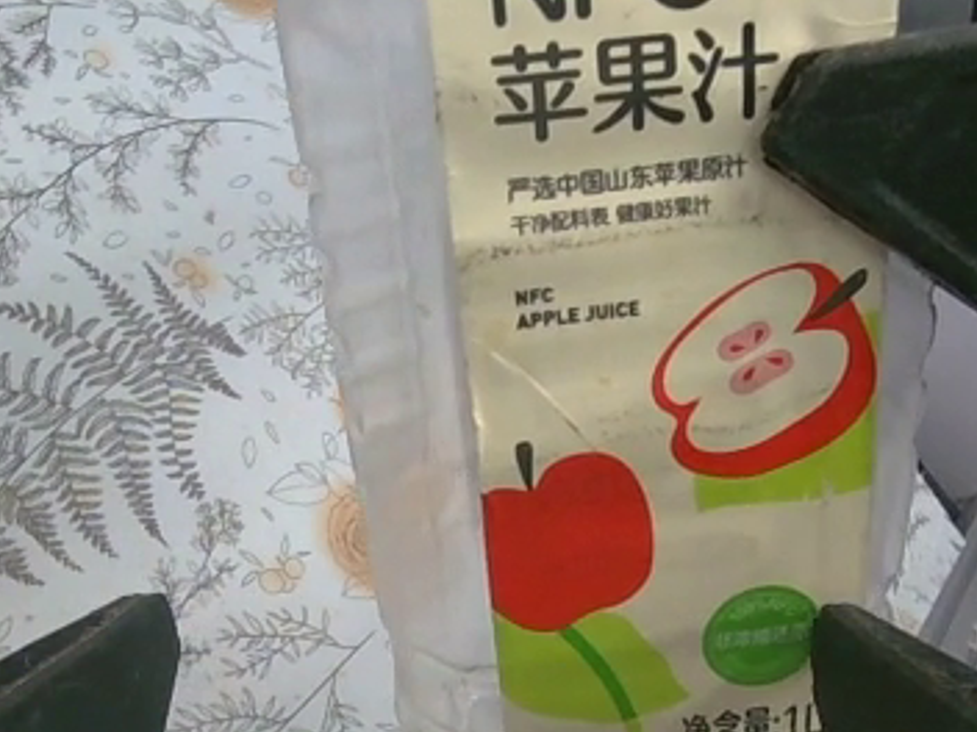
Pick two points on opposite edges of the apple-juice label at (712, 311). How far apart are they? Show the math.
Real size ≈ 5.0 cm
Opposite edges: (462, 311), (875, 311)
Size in the image = 875 - 462 = 413 px
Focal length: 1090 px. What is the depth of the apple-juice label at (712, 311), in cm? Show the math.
Distance from the camera = focal length · real size / size in the image = 1090 · 5.0 / 413 = 13.2 cm
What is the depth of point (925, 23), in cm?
12.3
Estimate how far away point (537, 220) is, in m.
0.123
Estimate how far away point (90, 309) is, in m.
0.381
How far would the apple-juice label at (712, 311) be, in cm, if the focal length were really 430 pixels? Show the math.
Distance from the camera = focal length · real size / size in the image = 430 · 5.0 / 413 = 5.2 cm
